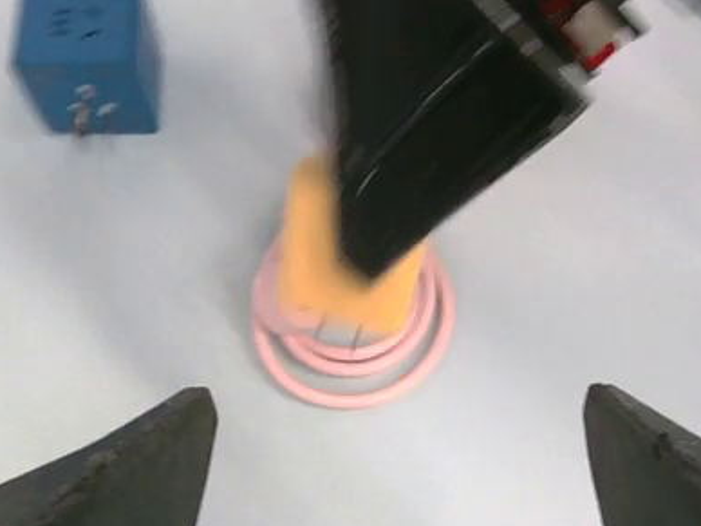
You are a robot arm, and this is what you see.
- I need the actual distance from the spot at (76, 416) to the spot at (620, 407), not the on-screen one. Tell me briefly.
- Around 28.3 cm, point to point.
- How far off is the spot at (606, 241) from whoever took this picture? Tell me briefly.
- It's 39.4 cm away.
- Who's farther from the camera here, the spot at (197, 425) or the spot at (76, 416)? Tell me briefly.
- the spot at (76, 416)
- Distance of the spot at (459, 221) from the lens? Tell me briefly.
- About 39.4 cm.
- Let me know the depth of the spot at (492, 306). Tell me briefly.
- Its depth is about 37.3 cm.
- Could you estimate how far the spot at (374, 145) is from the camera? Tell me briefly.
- Roughly 17.9 cm.
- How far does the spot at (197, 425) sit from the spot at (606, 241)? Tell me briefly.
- It comes to 31.1 cm.
